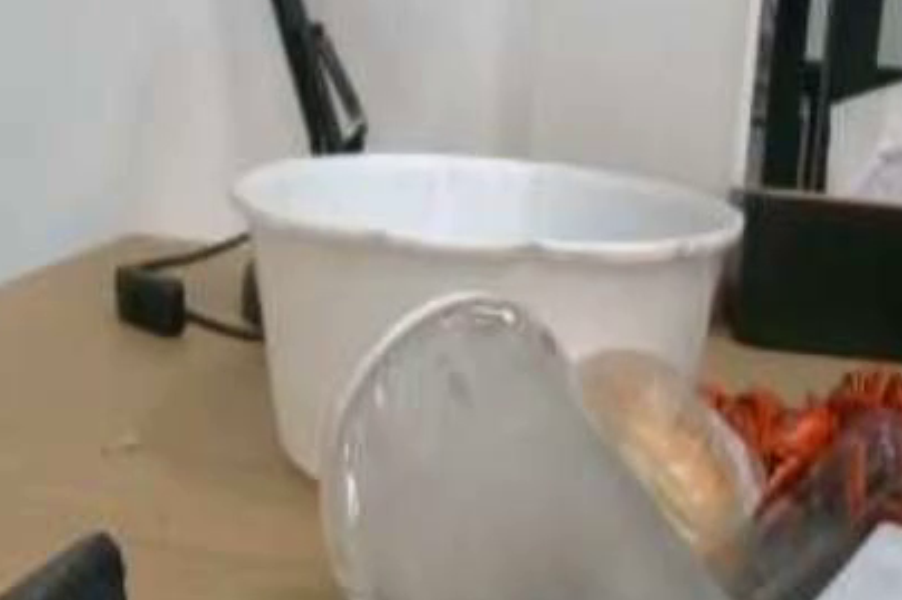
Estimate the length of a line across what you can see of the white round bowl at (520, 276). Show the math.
True span: about 18.8 cm
Edge pixels: (267, 323), (737, 237)
Span in the image = sqrt((737 - 267)^2 + (323 - 237)^2) = 478 px
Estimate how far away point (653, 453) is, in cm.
34.7
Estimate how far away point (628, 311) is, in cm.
39.8
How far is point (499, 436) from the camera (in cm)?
28.2
